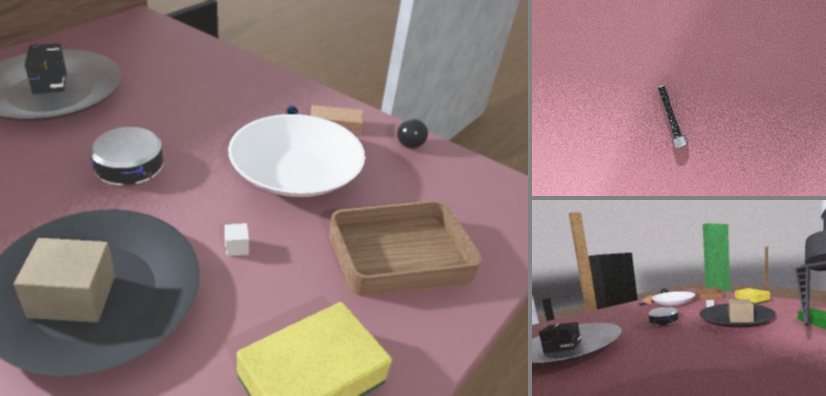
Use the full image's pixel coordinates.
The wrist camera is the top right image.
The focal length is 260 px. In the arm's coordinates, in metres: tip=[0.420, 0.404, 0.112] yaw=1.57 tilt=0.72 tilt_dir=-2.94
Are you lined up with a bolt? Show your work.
Bolt: pixel (672, 120)
Going straight down, the gripper lands at: (679, 109)
Offset right in the image ≈ -0.004 m
Offset up in the image ≈ -0.006 m
Image right, in the arm's axes = (cos(yaw), sin(yaw)) = (cos(1.57), sin(1.57)) = (0.001, 1.000)
Image up, in the arm's axes = (-sin(yaw), cos(yaw)) = (-1.000, 0.001)
Move = offset right × image right + offset up × image up = -0.004 × (0.001, 1.000) + (-0.006) × (-1.000, 0.001) = (0.006, -0.004) m
New position = tip + move = (0.420, 0.404) + (0.006, -0.004) = (0.426, 0.400) m
Distance to move = √(0.006² + (-0.004)²) = 0.007 m
Lined up (within 0.02 m)? 0.007 < 0.02, so yes
